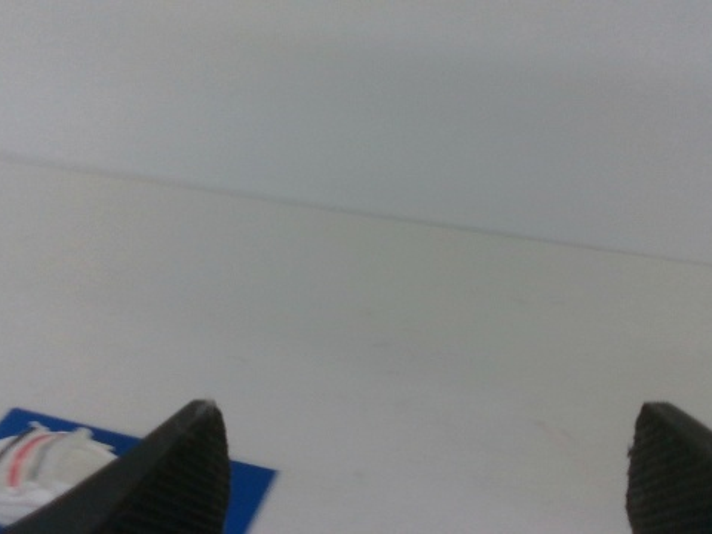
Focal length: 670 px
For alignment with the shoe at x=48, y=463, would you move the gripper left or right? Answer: left
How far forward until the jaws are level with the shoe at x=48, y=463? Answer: Looks like 8.4 inches.
